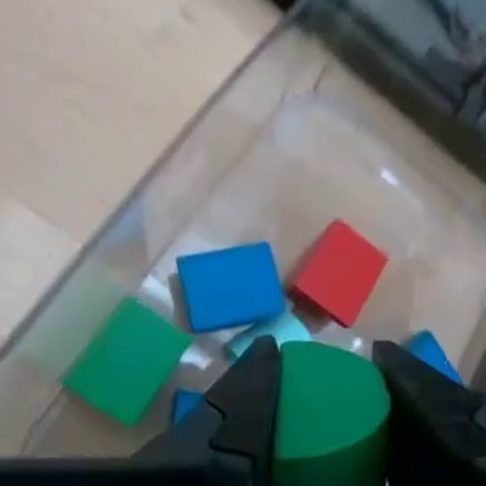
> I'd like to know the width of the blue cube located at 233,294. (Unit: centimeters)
about 3.9 cm
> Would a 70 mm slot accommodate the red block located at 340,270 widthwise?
yes
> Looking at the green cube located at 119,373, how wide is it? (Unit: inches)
about 1.1 in
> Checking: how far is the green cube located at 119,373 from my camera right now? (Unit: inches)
about 6.8 in
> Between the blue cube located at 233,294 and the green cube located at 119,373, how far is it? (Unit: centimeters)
about 5.1 cm
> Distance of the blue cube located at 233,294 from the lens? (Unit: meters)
about 0.192 m
